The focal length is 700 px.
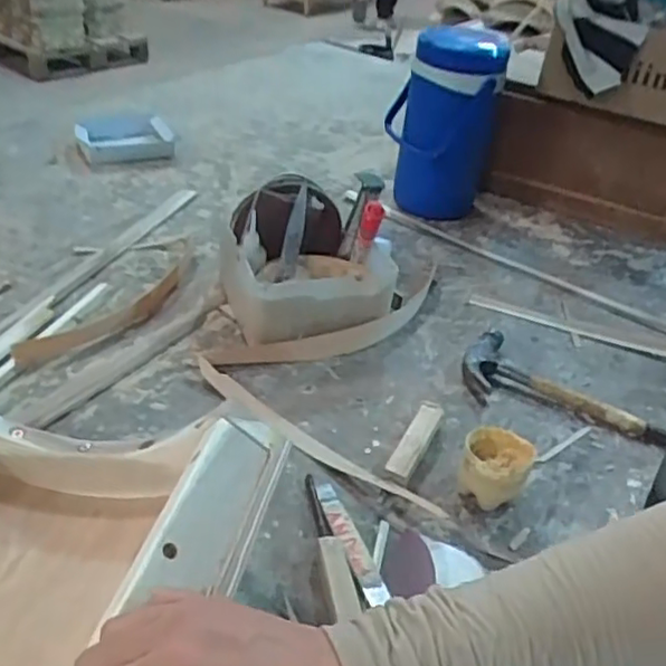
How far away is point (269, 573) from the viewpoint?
1.663 ft

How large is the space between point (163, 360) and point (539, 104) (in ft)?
2.009

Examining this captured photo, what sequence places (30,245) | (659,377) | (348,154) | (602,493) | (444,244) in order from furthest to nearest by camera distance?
(348,154)
(444,244)
(30,245)
(659,377)
(602,493)

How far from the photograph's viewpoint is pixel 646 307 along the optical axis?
863 mm

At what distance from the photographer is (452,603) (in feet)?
1.011

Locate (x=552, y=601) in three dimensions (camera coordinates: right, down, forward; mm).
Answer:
(94, 115, 299)

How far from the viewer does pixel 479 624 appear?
0.973 ft

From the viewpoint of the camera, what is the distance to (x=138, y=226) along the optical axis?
89.6cm

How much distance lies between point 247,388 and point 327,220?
0.208 metres

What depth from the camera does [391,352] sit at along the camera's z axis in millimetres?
731

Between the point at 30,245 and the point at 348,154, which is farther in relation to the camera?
the point at 348,154

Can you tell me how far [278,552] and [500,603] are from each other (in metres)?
0.251

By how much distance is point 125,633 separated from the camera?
0.297 meters

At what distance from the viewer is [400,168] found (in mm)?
956

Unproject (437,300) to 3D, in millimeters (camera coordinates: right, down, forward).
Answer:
(123, -39, 824)

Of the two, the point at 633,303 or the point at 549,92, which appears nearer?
the point at 633,303

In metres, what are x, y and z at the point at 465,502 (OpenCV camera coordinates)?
(0.110, 0.140, 0.579)

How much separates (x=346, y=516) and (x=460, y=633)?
25.5 cm

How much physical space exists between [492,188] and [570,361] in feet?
1.239

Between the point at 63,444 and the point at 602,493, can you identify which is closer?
the point at 63,444

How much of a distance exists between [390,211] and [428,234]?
0.254 ft

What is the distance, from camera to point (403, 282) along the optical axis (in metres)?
0.856

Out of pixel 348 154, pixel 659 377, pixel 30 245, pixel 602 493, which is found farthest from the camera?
pixel 348 154
